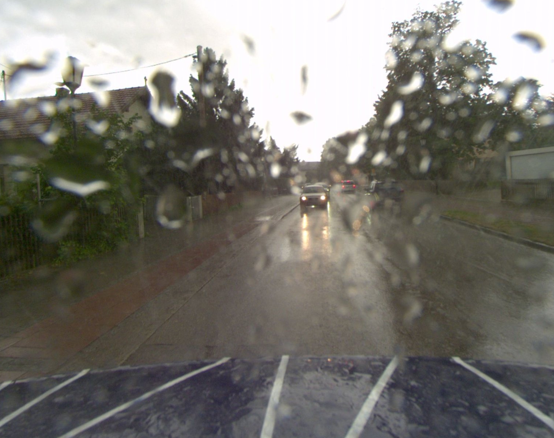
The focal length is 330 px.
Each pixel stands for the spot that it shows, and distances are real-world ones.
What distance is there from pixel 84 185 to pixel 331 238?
642cm

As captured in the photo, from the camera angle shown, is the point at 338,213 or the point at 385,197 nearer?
the point at 385,197

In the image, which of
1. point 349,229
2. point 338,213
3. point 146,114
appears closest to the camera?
point 349,229

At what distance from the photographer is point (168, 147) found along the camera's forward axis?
13597 millimetres

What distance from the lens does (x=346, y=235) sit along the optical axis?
10.5 metres

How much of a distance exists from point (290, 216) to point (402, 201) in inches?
214

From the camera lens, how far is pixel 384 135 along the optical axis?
119 ft

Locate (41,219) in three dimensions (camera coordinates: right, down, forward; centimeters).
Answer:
(-442, -1, 645)

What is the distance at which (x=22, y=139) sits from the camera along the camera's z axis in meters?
14.8

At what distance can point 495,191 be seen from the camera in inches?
884

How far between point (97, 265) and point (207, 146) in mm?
8929

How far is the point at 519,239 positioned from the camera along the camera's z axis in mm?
8108

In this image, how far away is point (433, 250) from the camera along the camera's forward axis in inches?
306

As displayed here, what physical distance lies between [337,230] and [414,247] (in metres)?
3.32

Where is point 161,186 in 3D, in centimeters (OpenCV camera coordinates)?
(-513, -148, 1497)

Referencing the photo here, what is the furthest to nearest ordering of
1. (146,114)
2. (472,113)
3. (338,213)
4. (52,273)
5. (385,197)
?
(472,113)
(146,114)
(338,213)
(385,197)
(52,273)

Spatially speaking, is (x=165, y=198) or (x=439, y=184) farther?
(x=439, y=184)

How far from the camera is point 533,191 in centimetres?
1307

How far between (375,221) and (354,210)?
4.98m

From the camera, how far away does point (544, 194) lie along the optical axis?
1240 cm

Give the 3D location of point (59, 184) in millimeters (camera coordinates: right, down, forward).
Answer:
(-4677, -756, 7272)

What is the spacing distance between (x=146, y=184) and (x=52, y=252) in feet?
25.9

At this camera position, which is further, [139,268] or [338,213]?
[338,213]
